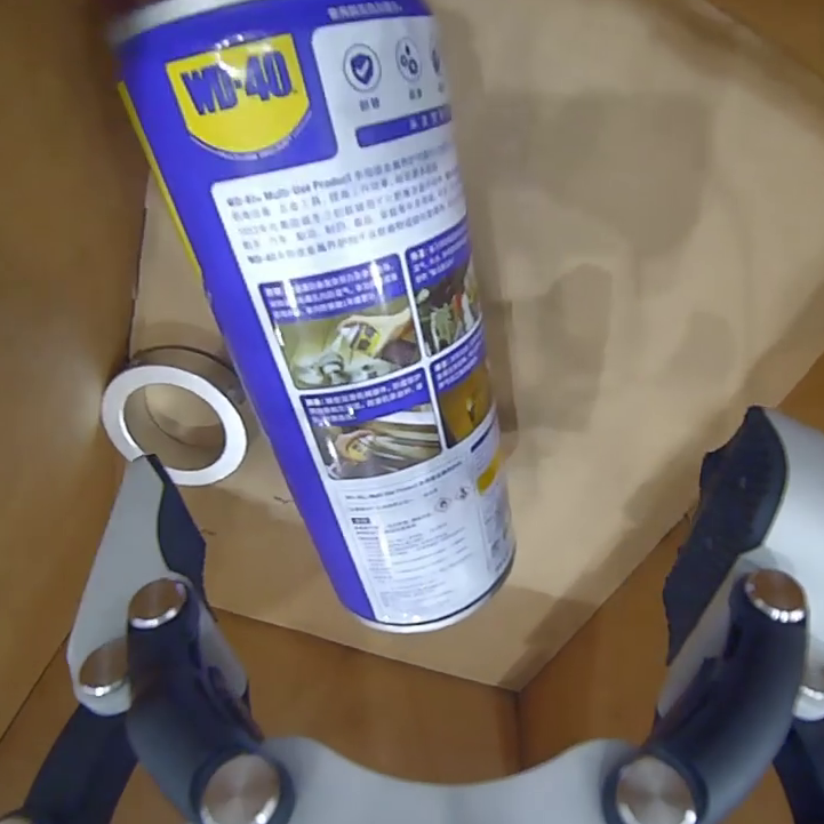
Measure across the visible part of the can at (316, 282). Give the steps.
True size ≈ 5.7 cm
Edges: (214, 311), (469, 241)
Size in the image = sqrt((469 - 214)^2 + (311 - 241)^2) = 264 px
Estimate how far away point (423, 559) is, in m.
0.150
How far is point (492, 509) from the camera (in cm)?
15.7
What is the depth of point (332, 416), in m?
0.125
